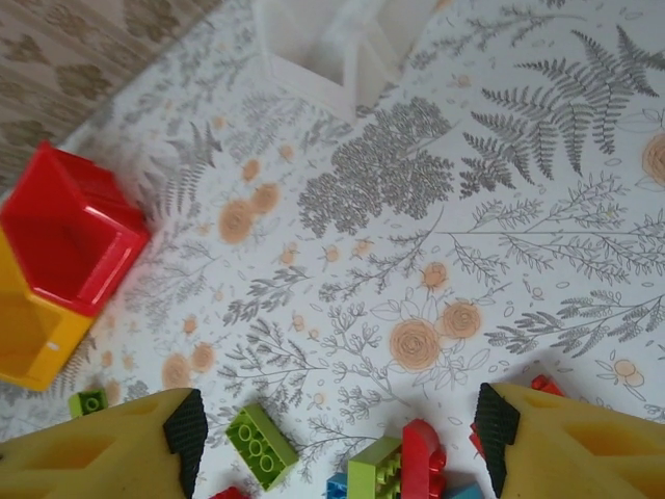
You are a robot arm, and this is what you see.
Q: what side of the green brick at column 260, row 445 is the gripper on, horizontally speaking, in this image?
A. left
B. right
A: B
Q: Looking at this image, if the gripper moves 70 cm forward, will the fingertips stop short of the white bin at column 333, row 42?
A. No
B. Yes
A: A
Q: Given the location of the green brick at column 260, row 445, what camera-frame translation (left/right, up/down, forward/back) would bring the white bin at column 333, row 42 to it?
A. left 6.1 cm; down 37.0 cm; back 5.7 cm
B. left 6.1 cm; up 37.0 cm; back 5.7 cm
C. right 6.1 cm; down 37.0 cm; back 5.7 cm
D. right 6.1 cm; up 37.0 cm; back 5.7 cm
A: A
